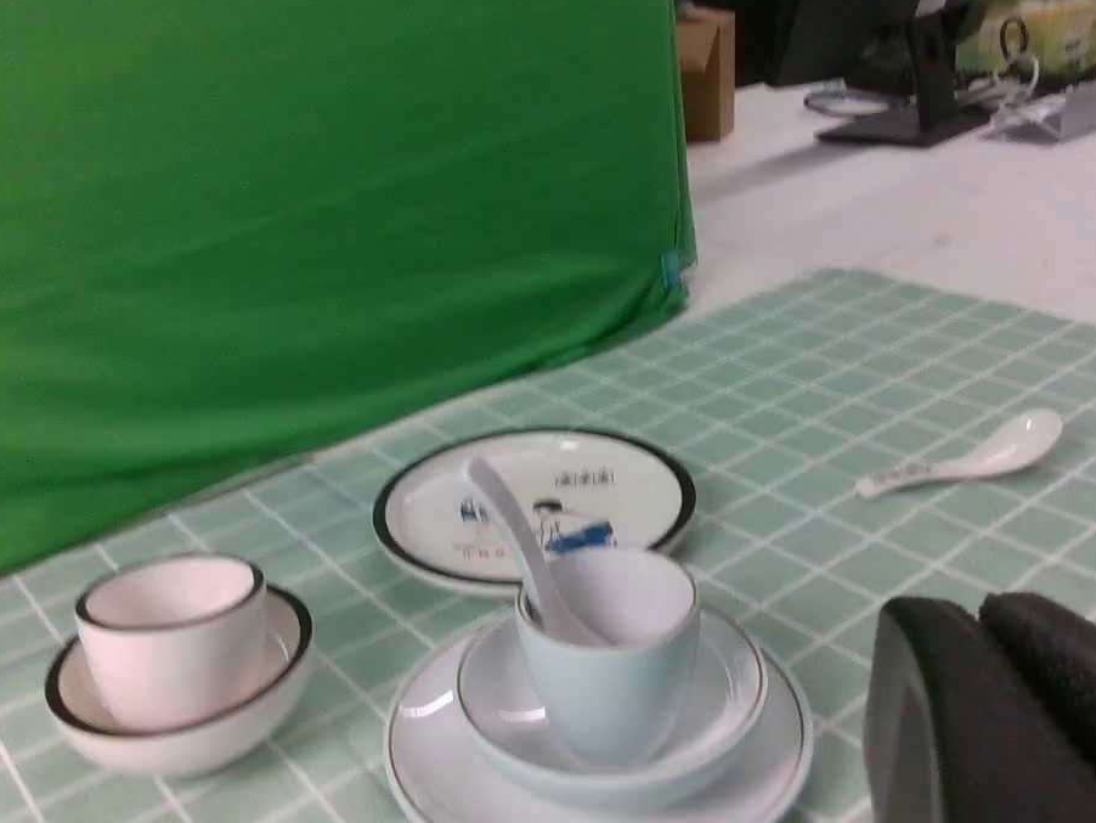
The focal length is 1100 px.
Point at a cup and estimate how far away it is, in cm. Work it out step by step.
Position in the image: (609, 687)
Edges: (522, 650), (694, 665)
Span in pixels = √((694 − 522)² + (665 − 650)²) = 173 px
True span ≈ 6.8 cm
Depth = focal length × true span / span in pixels = 1100 × 6.8 / 173 = 43.2 cm
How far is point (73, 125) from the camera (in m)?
0.621
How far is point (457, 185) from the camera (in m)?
0.794
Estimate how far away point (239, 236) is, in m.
0.702
